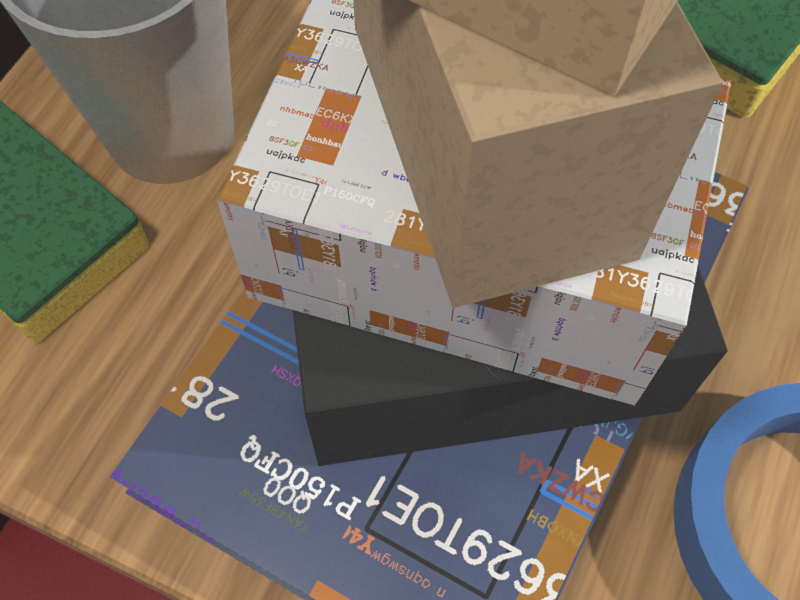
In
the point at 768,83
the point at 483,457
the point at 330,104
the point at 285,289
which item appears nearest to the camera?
the point at 330,104

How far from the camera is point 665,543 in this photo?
0.34 metres

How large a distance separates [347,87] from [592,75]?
0.11 metres

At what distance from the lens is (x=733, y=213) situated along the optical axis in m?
0.38

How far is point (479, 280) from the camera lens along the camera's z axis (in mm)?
223

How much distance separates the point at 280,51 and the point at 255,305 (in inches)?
5.95

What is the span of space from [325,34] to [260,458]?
0.498ft

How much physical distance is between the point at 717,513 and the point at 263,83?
277 millimetres

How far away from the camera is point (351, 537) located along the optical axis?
32.2 centimetres

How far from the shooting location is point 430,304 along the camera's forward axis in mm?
265

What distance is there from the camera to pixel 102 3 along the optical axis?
1.284ft

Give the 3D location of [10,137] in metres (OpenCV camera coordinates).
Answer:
(-0.166, -0.069, 0.396)

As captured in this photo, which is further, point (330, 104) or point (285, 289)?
point (285, 289)

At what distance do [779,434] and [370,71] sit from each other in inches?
8.64

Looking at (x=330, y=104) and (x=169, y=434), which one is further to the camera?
(x=169, y=434)

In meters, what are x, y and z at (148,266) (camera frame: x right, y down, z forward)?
(-0.108, -0.014, 0.397)

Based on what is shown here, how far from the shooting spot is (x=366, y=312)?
282 millimetres

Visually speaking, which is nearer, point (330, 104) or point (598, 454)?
point (330, 104)

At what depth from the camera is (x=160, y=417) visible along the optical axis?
342mm

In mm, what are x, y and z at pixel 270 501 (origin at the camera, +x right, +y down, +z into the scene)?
(-46, 71, 328)

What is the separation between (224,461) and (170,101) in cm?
14.0

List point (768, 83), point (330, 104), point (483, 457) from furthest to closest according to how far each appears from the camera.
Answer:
1. point (768, 83)
2. point (483, 457)
3. point (330, 104)

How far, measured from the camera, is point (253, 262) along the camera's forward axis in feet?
0.90
